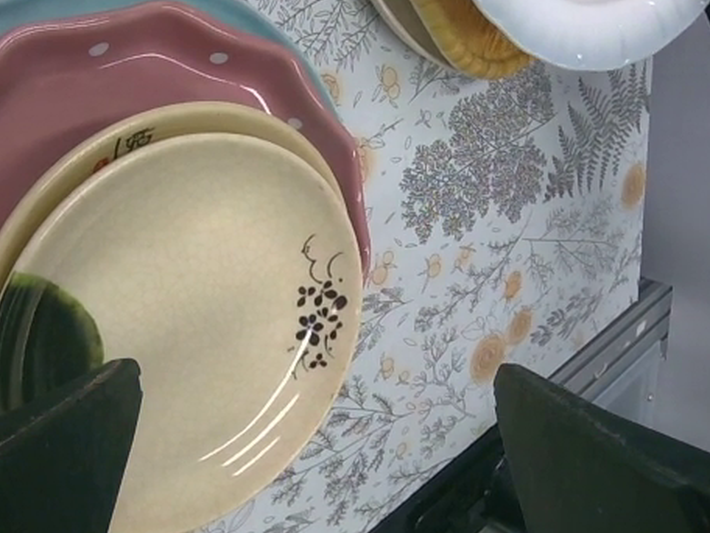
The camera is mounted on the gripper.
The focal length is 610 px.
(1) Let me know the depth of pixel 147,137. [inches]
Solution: From where the picture was taken, pixel 147,137 is about 7.2 in away.
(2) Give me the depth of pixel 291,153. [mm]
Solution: From the viewpoint of this photo, pixel 291,153 is 219 mm away.
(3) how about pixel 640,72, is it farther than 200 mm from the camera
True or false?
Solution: true
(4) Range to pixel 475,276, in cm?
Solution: Looking through the camera, pixel 475,276 is about 41.5 cm away.
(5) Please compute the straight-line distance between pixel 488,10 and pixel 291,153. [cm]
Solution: Taking depth into account, pixel 488,10 and pixel 291,153 are 11.3 cm apart.
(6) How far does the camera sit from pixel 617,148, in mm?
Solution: The distance between the lens and pixel 617,148 is 504 mm.
